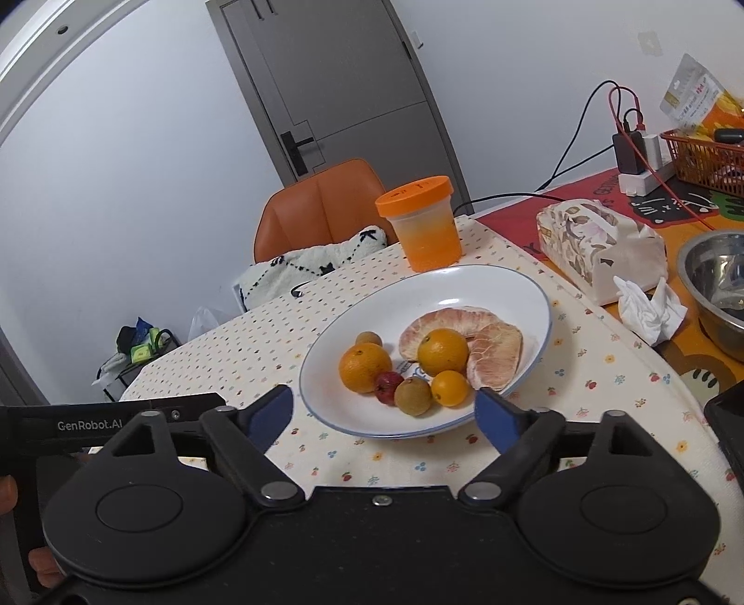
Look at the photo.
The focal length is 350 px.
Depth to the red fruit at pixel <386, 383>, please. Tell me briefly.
Roughly 10.0 inches from the viewpoint.

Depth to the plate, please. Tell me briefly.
Roughly 11.6 inches from the viewpoint.

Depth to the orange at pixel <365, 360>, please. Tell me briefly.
Roughly 10.6 inches from the viewpoint.

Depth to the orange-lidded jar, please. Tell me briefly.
Roughly 16.0 inches from the viewpoint.

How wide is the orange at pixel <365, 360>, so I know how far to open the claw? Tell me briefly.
About 1.7 inches.

